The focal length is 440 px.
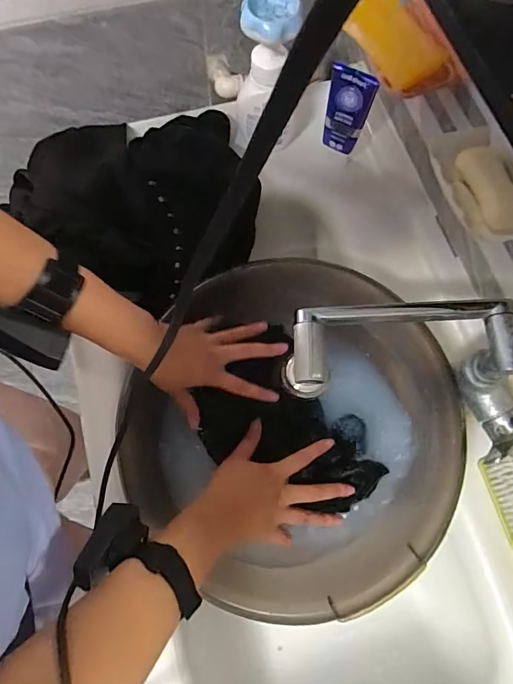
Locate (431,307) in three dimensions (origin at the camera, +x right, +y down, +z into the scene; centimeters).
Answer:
(15.8, -3.1, 39.5)

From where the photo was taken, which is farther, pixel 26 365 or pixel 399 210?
pixel 399 210

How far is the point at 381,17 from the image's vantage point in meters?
0.524

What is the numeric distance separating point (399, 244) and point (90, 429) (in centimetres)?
47.6

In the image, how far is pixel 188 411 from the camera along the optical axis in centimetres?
51.8

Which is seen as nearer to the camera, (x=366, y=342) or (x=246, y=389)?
(x=246, y=389)

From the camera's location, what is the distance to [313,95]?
0.720 m

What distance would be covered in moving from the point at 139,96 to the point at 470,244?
0.633m

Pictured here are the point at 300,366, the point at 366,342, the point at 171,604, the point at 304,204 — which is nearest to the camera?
the point at 171,604

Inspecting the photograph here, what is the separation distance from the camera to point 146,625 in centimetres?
31.7

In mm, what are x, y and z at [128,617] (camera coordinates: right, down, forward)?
(-93, 201, 316)

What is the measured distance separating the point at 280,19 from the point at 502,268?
375 millimetres

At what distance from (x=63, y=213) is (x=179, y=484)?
0.384 meters

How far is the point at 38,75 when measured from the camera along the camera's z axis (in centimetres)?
71.2

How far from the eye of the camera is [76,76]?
73.4cm

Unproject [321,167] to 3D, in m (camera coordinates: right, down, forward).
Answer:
(0.093, -0.250, 0.629)

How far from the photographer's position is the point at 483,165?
1.434 ft

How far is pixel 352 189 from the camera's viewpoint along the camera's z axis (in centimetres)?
62.7

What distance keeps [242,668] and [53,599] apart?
27.4 centimetres

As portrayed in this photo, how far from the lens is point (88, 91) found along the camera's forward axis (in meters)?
0.763

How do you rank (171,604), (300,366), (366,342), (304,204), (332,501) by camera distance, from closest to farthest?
(171,604)
(300,366)
(332,501)
(366,342)
(304,204)

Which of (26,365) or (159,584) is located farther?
(26,365)

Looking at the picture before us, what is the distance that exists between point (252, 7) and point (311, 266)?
0.296 metres
